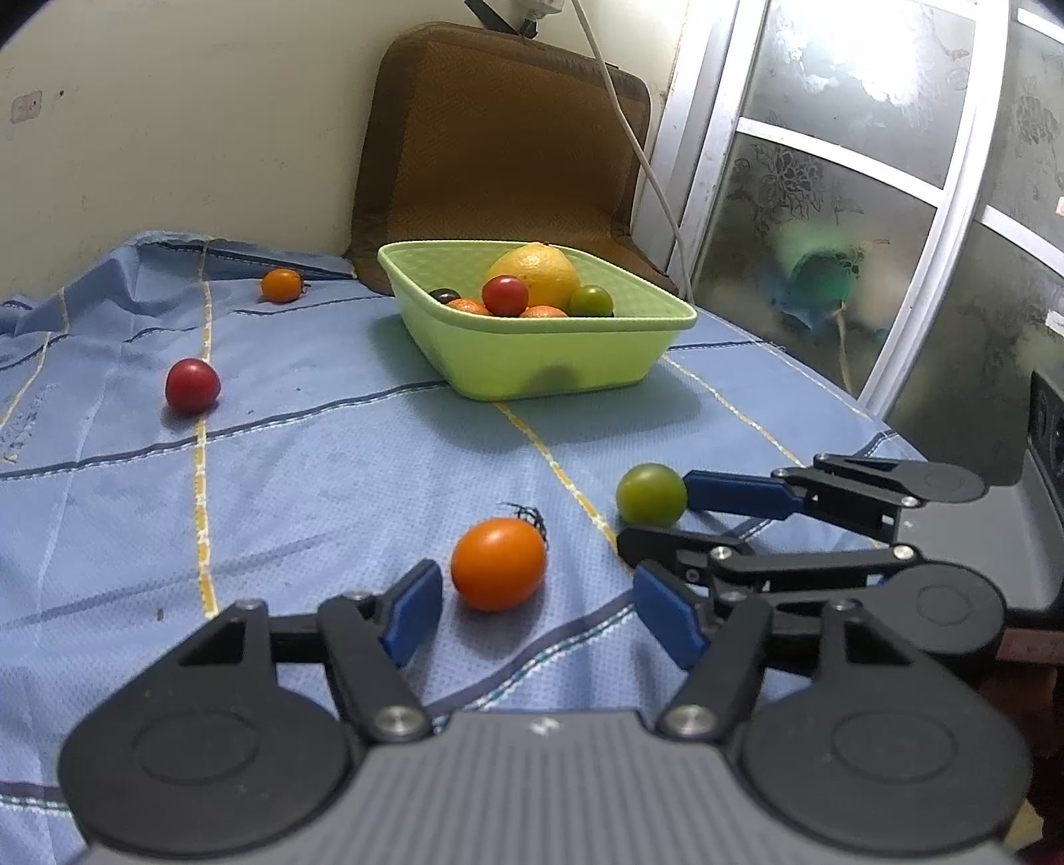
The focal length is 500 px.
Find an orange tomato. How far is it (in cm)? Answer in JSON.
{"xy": [500, 559], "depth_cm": 14.7}
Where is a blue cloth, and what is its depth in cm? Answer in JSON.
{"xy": [349, 466], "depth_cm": 19.9}
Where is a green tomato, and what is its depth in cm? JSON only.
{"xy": [652, 494], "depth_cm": 19.4}
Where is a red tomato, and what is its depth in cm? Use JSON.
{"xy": [193, 386], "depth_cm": 19.5}
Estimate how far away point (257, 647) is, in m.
0.072
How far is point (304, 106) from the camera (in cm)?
32.5
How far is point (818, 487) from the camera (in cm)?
18.1
